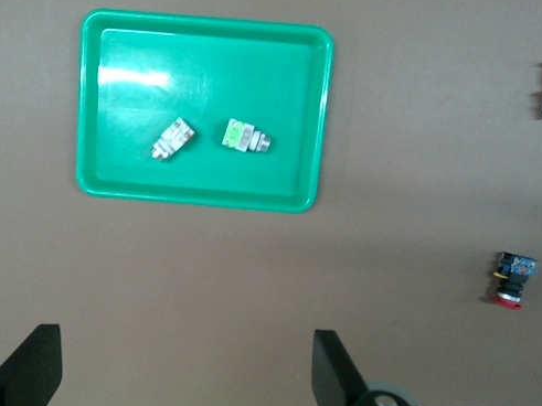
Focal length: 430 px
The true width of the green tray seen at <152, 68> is 33.6 centimeters.
